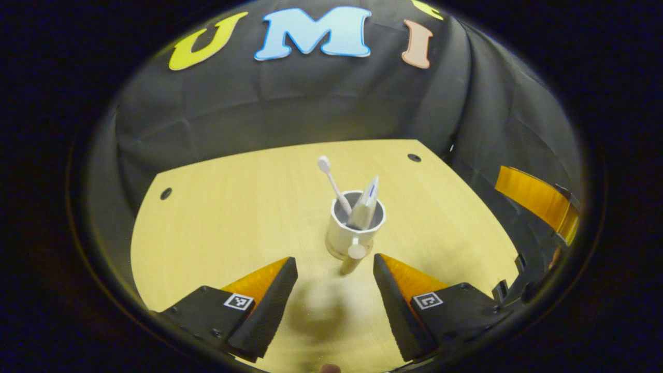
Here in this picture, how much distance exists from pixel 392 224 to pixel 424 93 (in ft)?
1.94

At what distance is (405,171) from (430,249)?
0.32 m

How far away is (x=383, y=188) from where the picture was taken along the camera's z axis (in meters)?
0.47

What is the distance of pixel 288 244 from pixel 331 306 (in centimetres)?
17.3

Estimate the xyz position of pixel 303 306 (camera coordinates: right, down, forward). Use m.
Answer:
(-0.054, 0.243, 0.229)

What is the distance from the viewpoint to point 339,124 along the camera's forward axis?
0.60 metres

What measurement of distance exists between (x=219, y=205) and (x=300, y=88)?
1.610 feet

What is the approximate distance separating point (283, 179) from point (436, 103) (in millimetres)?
714

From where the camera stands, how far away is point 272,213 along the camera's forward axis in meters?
0.38

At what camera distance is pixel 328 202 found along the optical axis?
0.42 m

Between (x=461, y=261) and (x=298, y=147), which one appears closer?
(x=461, y=261)

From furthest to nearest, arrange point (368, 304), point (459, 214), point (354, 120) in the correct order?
1. point (354, 120)
2. point (459, 214)
3. point (368, 304)

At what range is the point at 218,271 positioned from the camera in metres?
0.25

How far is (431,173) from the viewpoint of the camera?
546 millimetres

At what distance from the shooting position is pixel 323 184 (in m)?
0.47

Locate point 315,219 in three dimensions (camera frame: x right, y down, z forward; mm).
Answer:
(-42, 78, 380)

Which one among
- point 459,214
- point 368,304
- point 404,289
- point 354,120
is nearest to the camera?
point 404,289

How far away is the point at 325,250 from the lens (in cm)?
32.2

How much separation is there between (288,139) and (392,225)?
0.49 meters

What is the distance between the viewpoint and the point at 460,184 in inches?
19.98

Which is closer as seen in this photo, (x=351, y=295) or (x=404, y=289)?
(x=404, y=289)

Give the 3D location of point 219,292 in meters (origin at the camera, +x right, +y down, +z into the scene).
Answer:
(-0.070, 0.072, 0.064)
